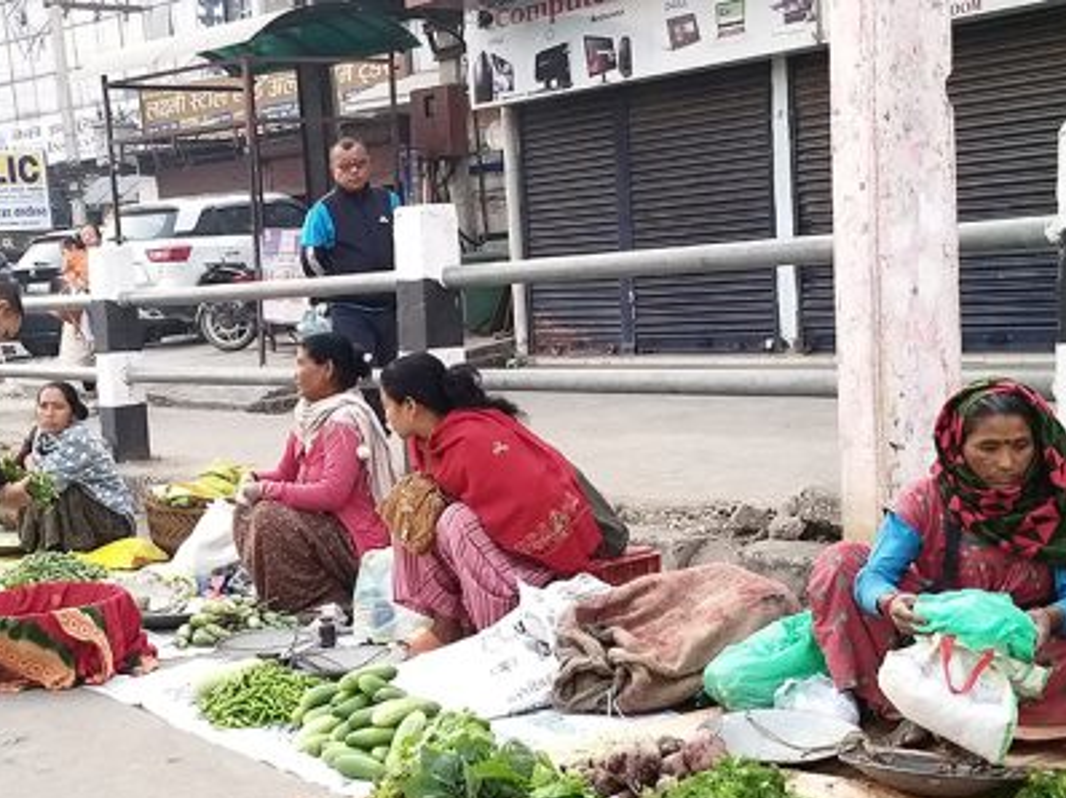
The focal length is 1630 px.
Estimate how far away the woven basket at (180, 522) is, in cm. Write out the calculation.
Opposite edges: (144, 501), (210, 501)
Actual size ~ 30.3 cm
Apparent size = 210 - 144 = 66 px
Depth = focal length * actual size / apparent size = 1630 * 30.3 / 66 = 748.3 cm
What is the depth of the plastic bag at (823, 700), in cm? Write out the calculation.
Opposite edges: (775, 695), (860, 713)
Actual size ~ 22.7 cm
Apparent size = sqrt((860 - 775)**2 + (713 - 695)**2) = 87 px
Depth = focal length * actual size / apparent size = 1630 * 22.7 / 87 = 425.3 cm
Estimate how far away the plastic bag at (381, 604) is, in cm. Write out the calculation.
Opposite edges: (388, 547), (388, 643)
Actual size ~ 34.1 cm
Apparent size = 643 - 547 = 96 px
Depth = focal length * actual size / apparent size = 1630 * 34.1 / 96 = 579.0 cm
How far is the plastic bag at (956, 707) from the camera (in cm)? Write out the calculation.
Opposite edges: (884, 657), (1017, 721)
Actual size ~ 32.5 cm
Apparent size = sqrt((1017 - 884)**2 + (721 - 657)**2) = 148 px
Depth = focal length * actual size / apparent size = 1630 * 32.5 / 148 = 357.9 cm
